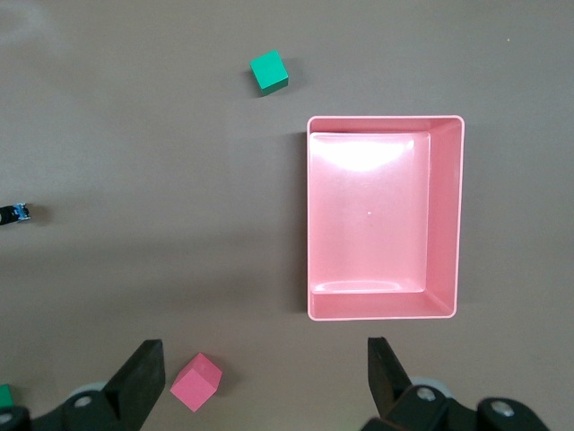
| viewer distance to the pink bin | 64 centimeters. |
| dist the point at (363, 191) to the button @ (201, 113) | Not visible. |
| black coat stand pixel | Black coat stand not visible. |
